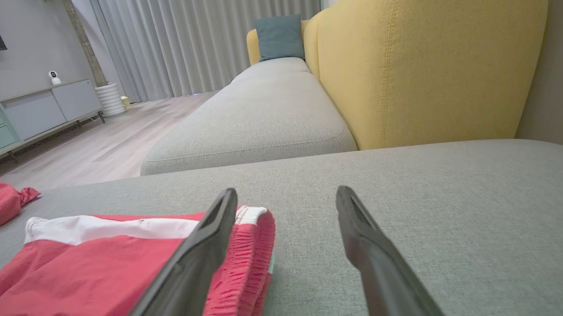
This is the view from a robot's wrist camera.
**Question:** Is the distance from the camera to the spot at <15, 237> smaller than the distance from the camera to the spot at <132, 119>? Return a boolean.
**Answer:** True

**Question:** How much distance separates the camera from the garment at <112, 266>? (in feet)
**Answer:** 0.7 feet.

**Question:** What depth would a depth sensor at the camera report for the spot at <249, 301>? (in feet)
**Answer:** 0.5 feet.

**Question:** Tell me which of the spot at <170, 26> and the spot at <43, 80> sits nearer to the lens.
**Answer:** The spot at <43, 80>.

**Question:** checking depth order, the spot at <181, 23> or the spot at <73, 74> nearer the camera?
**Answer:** The spot at <73, 74>.

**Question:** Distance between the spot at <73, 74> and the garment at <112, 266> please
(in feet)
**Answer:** 12.3 feet.

